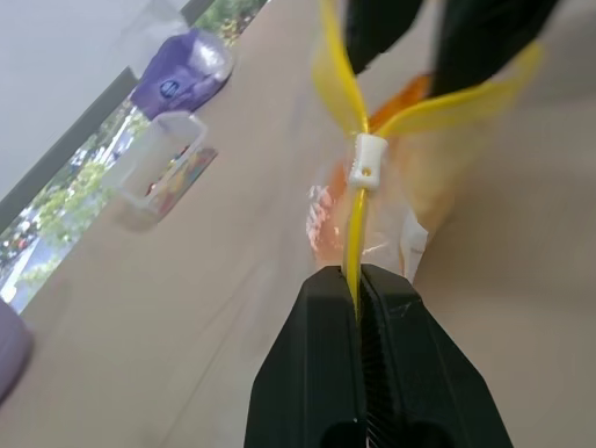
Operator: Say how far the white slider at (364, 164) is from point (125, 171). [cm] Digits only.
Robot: 41.7
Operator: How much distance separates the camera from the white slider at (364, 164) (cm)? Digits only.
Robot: 10.0
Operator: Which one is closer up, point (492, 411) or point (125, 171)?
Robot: point (492, 411)
